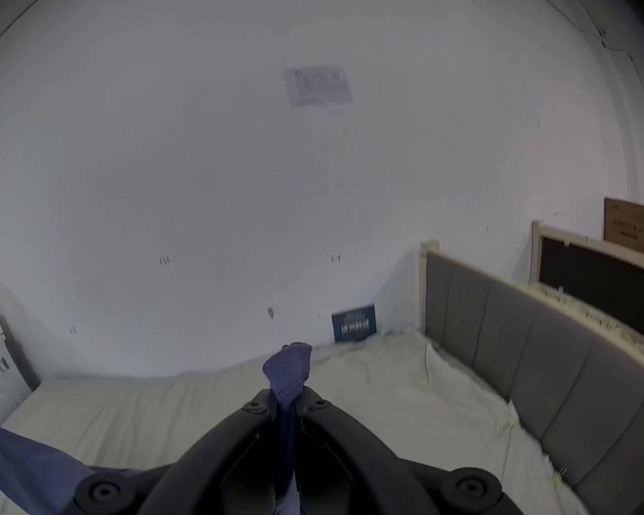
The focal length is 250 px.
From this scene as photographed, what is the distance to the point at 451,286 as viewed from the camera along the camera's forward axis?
2.336ft

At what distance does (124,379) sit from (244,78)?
4.357 feet

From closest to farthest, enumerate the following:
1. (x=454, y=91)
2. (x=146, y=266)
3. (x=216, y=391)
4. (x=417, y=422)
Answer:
1. (x=417, y=422)
2. (x=216, y=391)
3. (x=146, y=266)
4. (x=454, y=91)

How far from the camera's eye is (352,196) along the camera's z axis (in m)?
0.862

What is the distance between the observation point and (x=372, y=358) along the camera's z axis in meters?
0.792

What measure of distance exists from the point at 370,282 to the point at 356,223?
227 millimetres

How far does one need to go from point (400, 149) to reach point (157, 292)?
104.6 centimetres

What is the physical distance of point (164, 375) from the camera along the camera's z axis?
839 millimetres

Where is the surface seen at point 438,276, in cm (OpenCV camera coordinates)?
(39.1, 5.7, 78.5)

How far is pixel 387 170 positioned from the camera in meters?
0.864

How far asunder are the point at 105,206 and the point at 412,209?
3.809ft

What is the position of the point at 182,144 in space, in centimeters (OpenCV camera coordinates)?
(-45.8, -40.0, 71.2)

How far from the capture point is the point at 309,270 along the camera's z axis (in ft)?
2.905

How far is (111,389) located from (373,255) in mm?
1233

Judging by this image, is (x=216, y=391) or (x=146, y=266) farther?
(x=146, y=266)

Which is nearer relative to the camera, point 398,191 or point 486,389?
point 486,389

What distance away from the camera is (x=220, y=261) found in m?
0.817

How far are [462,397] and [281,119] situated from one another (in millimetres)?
989

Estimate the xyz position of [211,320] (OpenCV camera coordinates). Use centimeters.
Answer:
(-40.9, 23.1, 84.8)

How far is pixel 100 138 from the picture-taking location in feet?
2.042

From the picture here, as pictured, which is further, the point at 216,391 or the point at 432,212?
the point at 432,212

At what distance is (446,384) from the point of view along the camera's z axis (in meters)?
0.580

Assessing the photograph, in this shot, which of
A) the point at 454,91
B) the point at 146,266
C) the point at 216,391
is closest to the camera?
the point at 216,391
